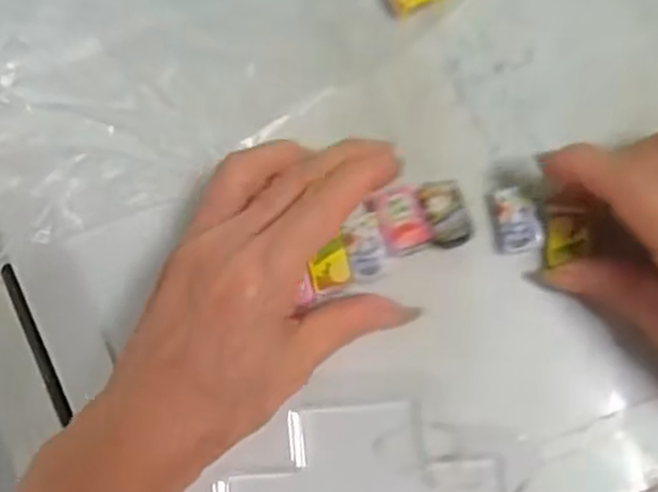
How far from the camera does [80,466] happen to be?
10.16 inches

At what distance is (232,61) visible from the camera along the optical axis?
1.135 ft

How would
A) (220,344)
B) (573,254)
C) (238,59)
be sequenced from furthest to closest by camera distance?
(238,59) → (573,254) → (220,344)

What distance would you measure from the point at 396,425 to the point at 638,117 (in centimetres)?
16.2

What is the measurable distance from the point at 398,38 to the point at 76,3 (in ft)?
0.453

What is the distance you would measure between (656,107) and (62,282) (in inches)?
10.16

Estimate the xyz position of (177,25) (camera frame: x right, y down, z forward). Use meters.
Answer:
(-0.063, -0.091, 0.350)

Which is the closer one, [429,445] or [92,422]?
[92,422]

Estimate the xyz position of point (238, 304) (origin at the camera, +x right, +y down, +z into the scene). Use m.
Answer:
(-0.029, 0.020, 0.262)

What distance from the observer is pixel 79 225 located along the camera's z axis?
0.342 meters

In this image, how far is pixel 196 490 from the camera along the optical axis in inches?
12.64

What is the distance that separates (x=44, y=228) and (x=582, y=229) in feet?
0.730

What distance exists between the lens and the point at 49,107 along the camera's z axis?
34.9 cm

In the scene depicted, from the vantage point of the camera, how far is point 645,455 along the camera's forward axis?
0.303 meters

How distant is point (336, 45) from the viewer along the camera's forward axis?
34.6 cm

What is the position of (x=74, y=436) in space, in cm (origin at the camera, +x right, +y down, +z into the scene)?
(-8.6, 6.5, 26.6)

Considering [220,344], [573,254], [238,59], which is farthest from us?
[238,59]

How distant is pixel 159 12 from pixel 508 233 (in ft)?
0.575

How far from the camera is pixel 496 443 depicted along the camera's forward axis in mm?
312

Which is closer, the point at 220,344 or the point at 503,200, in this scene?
the point at 220,344

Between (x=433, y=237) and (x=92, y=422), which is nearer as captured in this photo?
(x=92, y=422)

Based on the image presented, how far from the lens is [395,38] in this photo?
343 millimetres

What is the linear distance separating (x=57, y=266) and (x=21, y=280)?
1.6cm
